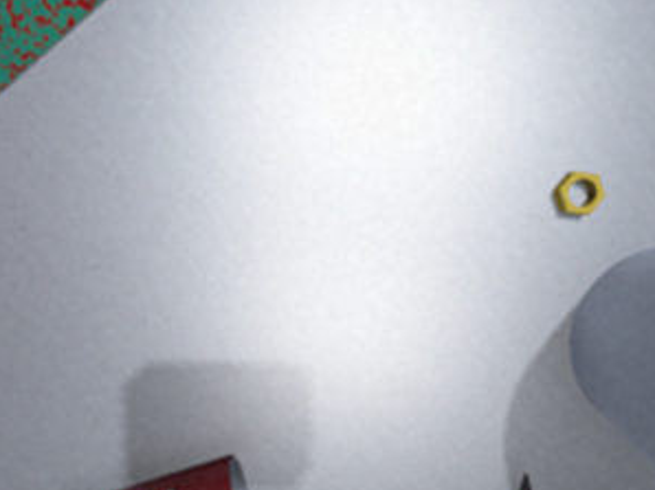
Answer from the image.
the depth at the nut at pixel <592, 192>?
About 0.188 meters.
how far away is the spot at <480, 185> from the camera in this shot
About 0.191 meters.
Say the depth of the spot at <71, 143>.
About 0.187 meters.
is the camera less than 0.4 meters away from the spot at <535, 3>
Yep.
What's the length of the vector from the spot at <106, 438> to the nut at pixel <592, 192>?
About 0.180 meters.
